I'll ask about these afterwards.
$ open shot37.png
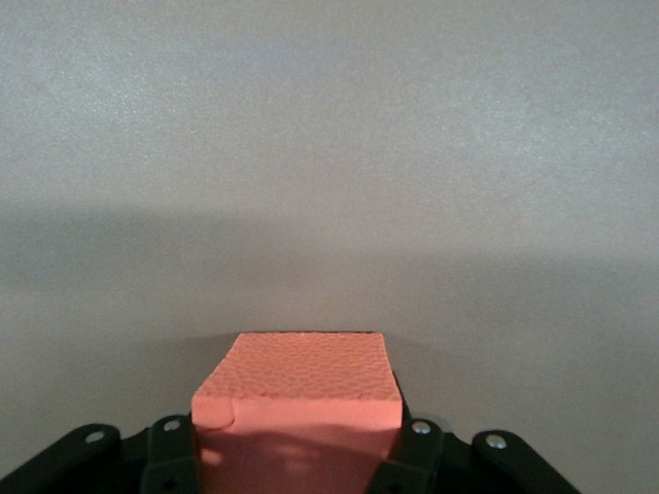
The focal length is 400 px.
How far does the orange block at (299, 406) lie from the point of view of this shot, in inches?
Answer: 4.3
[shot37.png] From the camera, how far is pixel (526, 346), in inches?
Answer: 6.6
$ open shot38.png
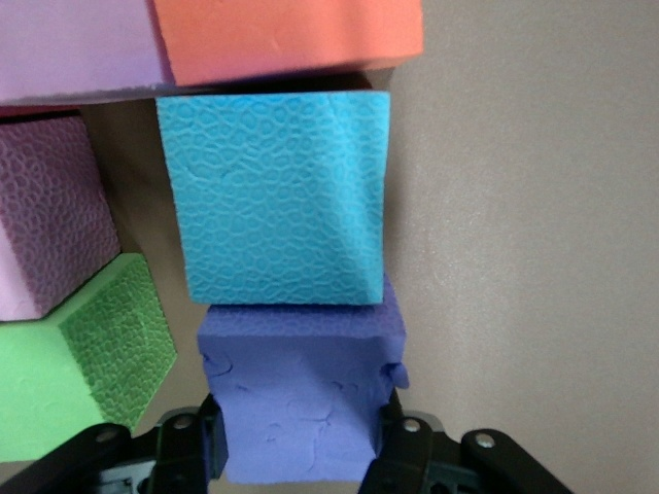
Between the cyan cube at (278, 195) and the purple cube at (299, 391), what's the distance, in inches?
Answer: 2.3
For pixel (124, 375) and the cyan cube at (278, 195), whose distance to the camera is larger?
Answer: pixel (124, 375)
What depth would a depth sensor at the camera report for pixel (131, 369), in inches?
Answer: 6.4
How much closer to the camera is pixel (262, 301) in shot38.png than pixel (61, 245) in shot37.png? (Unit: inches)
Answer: 1.7
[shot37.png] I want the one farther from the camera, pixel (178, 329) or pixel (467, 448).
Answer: pixel (178, 329)
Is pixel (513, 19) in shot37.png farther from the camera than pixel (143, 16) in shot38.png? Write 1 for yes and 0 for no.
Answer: 1
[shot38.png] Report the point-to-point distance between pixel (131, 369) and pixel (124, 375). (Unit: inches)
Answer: 0.2
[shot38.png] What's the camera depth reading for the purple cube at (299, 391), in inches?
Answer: 4.8
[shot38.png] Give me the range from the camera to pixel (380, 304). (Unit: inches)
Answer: 4.9
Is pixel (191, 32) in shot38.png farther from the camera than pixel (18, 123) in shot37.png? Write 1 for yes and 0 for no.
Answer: 0
